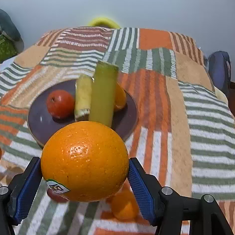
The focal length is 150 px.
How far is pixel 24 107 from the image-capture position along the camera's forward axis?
278 mm

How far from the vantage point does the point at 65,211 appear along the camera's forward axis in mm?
156

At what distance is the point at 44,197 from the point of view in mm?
163

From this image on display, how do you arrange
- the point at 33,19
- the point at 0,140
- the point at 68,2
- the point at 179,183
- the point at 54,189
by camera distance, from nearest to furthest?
the point at 54,189 < the point at 179,183 < the point at 0,140 < the point at 68,2 < the point at 33,19

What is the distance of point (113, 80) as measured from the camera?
20.7 centimetres

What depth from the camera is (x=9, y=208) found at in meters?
0.05

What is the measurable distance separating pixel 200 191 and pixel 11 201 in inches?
8.79

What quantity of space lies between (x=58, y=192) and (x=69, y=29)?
649 millimetres

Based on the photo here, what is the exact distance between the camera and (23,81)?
0.35m

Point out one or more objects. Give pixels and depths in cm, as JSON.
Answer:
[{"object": "smaller orange", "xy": [124, 206], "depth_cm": 15.1}, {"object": "large orange", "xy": [85, 160], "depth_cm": 9.0}]

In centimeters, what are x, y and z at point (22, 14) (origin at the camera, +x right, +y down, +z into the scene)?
(-86.4, -105.4, 106.5)

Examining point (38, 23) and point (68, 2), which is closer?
point (68, 2)

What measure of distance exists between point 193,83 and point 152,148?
242 mm

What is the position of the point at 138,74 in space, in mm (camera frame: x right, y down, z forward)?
(53, -99, 351)

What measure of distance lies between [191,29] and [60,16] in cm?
116.0

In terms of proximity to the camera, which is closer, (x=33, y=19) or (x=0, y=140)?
(x=0, y=140)

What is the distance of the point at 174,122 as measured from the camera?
0.858 feet

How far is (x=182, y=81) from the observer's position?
36.6 centimetres
